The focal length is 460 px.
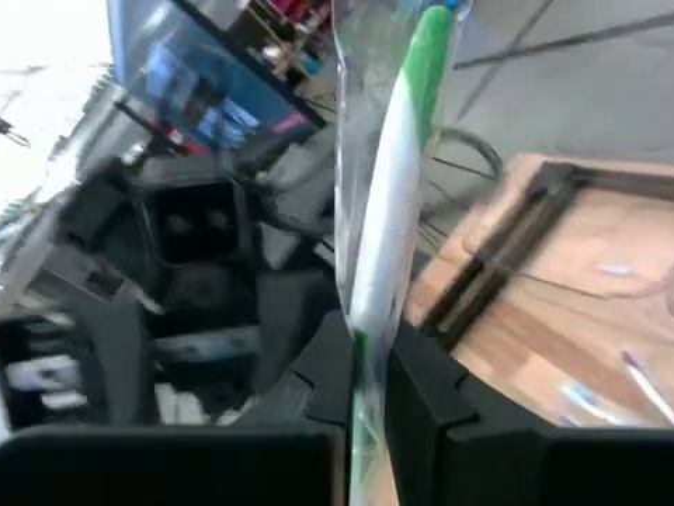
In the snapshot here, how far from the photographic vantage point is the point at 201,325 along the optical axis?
0.212m

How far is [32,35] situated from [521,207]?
12.230 feet

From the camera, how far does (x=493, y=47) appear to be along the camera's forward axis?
10.967 feet

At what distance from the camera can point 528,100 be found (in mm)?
2565

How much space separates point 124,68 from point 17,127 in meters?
2.901

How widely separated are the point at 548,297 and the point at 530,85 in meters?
2.480

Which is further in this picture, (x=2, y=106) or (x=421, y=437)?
(x=2, y=106)

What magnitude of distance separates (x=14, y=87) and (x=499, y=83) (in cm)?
339.7

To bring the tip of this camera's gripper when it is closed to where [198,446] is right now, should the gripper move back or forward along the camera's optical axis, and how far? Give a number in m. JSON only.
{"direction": "back", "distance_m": 0.075}

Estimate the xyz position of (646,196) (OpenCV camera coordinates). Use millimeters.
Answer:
(364, -67, 544)

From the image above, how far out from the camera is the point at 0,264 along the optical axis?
132.88 inches

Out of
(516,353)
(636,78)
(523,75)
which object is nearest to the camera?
(516,353)

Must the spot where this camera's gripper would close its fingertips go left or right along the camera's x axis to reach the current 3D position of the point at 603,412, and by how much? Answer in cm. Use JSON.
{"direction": "right", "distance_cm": 24.7}

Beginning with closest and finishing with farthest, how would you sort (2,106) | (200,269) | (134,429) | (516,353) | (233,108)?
(134,429)
(200,269)
(516,353)
(233,108)
(2,106)

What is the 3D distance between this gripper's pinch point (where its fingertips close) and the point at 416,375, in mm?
36

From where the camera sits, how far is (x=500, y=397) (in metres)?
0.068

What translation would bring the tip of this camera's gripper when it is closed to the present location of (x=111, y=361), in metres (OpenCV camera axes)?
(-0.088, 0.020, 0.052)

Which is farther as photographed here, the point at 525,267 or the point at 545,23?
the point at 545,23

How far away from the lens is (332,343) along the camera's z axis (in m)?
0.086

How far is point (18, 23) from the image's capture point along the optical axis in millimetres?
3045

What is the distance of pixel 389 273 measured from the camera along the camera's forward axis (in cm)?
9.0

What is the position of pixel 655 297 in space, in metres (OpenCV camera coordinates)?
(0.322, 0.045, 0.467)

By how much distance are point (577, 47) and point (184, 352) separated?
2.931m

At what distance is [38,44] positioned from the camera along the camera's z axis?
10.331ft

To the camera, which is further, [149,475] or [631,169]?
[631,169]

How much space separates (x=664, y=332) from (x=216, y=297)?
17.16 inches

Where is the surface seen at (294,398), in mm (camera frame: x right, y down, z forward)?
(-6, 21, 65)
